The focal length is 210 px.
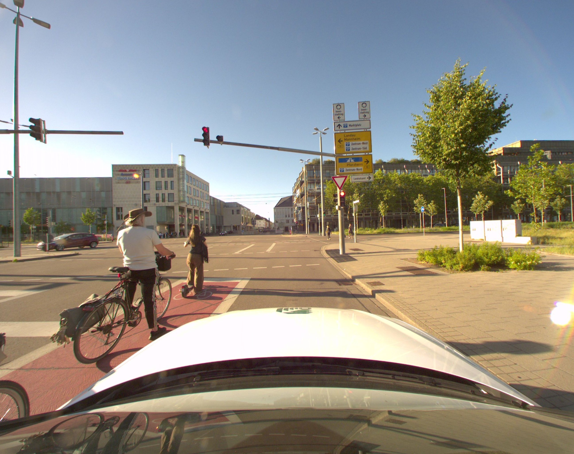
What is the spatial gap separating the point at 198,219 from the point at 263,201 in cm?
5131

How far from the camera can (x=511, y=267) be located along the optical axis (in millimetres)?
6077

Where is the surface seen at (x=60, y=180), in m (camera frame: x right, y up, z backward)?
(-63.63, 12.36, -59.35)

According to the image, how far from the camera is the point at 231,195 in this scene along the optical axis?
33.7 metres

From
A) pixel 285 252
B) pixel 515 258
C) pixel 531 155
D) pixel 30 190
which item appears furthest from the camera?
pixel 30 190

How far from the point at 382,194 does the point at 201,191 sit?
61961 mm

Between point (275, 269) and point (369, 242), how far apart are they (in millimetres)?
11840

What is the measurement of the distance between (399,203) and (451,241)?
46.2 m

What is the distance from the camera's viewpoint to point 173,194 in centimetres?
6161

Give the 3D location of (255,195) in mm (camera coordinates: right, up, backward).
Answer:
(-5666, 4783, -34433)

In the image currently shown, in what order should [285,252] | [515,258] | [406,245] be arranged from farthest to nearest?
[406,245] > [285,252] > [515,258]

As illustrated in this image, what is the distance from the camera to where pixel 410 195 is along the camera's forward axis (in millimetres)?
57482

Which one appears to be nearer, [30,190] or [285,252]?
[285,252]

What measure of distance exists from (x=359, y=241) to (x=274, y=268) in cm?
1426

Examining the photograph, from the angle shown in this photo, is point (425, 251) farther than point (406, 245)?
No

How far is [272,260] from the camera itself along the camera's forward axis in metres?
9.85

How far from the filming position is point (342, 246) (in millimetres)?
15168

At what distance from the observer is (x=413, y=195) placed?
5572cm

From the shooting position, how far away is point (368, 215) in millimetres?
67236

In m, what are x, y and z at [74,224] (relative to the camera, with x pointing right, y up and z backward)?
(-59.82, 0.38, -59.26)

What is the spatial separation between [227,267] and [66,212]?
78.9 metres

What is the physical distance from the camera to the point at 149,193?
61.1m

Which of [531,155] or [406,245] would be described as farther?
[531,155]
